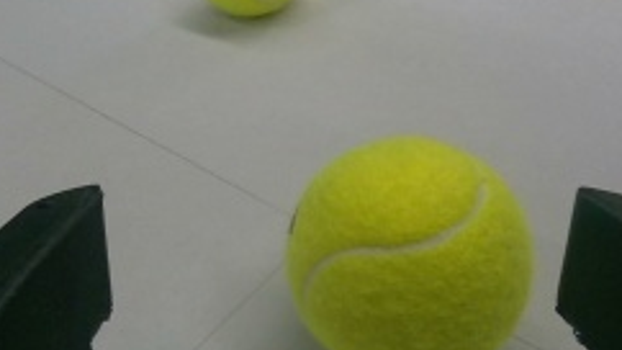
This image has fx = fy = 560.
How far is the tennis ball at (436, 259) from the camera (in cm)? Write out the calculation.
Real span: about 6.0 cm
Edge pixels: (289, 259), (530, 259)
Apparent span = 530 - 289 = 241 px
Distance = focal length * real span / apparent span = 560 * 6.0 / 241 = 13.9 cm
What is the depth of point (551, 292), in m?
0.185
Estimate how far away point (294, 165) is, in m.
0.240
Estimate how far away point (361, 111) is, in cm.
26.4
